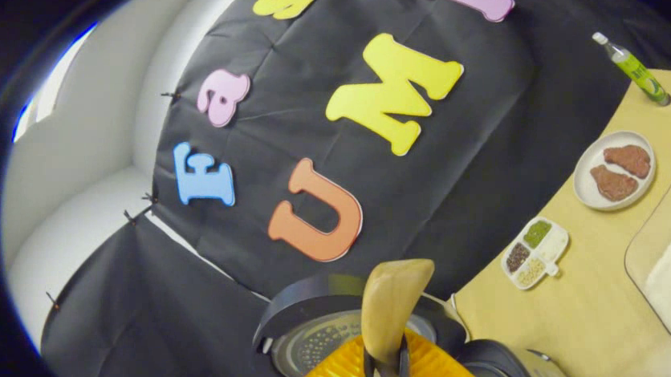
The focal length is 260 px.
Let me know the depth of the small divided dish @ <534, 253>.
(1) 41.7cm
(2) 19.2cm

1

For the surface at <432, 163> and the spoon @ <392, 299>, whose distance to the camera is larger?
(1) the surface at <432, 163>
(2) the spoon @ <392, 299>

1

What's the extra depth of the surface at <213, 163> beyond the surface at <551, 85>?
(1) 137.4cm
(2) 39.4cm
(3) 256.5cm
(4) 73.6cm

2

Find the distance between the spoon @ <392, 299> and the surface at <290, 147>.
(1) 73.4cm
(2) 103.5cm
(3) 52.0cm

1

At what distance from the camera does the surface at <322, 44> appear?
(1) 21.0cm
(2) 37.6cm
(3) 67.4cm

3

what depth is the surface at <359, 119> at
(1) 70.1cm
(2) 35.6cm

1

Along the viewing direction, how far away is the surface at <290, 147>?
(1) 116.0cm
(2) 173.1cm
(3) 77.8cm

3

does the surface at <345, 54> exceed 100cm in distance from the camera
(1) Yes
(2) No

2

